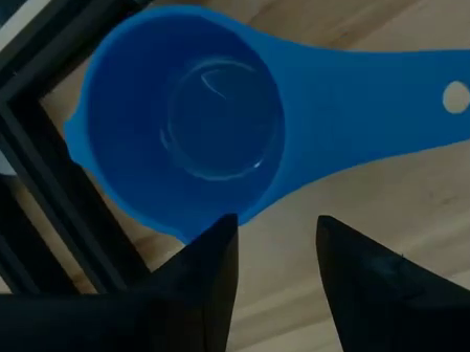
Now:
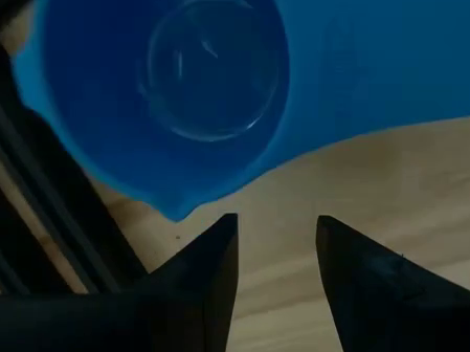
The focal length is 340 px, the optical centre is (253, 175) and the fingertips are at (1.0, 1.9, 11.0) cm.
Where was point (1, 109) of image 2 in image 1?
[44, 164]
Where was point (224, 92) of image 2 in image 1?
[233, 138]
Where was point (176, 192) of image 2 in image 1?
[194, 223]
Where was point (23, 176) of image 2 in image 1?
[61, 219]
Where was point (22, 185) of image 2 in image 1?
[59, 227]
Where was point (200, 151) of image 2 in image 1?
[215, 189]
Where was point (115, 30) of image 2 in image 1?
[143, 95]
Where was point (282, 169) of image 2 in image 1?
[288, 200]
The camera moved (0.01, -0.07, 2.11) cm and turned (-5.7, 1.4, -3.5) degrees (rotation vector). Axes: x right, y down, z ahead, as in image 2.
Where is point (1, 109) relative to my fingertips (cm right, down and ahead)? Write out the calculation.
Same point in image 1: (44, 164)
Lens distortion: small
Without the rotation = (44, 164) rotated by (5.7, -1.4, 3.5) degrees = (32, 116)
Parallax in x = 32 − 1 = 31 px
Pixels from centre = 32 − 253 = -221 px
Depth = (focal length × move right − pixels from centre × move ahead) / parallax = (340 × 0.01 − (-221) × 2.11) / 31 = (3.4 − (-466.31)) / 31 = 469.71 / 31 = 15.2 cm
Right of the camera = (x − centre x) × depth / focal length = (1 − 253) × 15.2 / 340 = -11.3 cm
Down from the camera = (y − centre y) × depth / focal length = (109 − 175) × 15.2 / 340 = -3.0 cm
Offset = (right, down, depth) − fingertips = (-11.3, -3.0, 15.2) − (1.0, 1.9, 11.0) = (-12.3, -4.9, 4.2) cm
If I closed now, would that point be between the fingertips? no
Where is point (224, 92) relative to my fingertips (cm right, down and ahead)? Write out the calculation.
Same point in image 1: (233, 138)
Lens distortion: small
Without the rotation = (233, 138) rotated by (5.7, -1.4, 3.5) degrees = (228, 102)
Parallax in y = 102 − 92 = 10 px
Pixels from centre = 102 − 175 = -73 px
Depth = (focal length × move down − pixels from centre × move ahead) / parallax = (340 × (-0.07) − (-73) × 2.11) / 10 = (-23.8 − (-154.03)) / 10 = 130.23 / 10 = 13.0 cm
Right of the camera = (x − centre x) × depth / focal length = (224 − 253) × 13.0 / 340 = -1.1 cm
Down from the camera = (y − centre y) × depth / focal length = (92 − 175) × 13.0 / 340 = -3.2 cm
Offset = (right, down, depth) − fingertips = (-1.1, -3.2, 13.0) − (1.0, 1.9, 11.0) = (-2.1, -5.1, 2.0) cm
If I closed now, would that point be between the fingertips? no
